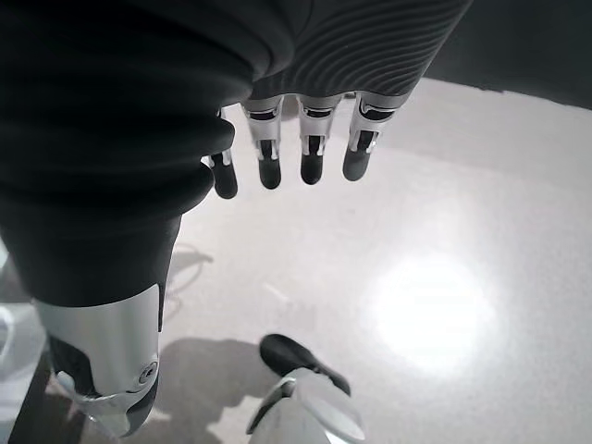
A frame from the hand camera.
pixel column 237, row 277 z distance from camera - 586 millimeters
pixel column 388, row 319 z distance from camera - 534 millimeters
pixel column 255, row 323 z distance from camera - 566 millimeters
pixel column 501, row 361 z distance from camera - 495 millimeters
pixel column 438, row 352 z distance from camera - 512 millimeters
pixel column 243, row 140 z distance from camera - 641 millimeters
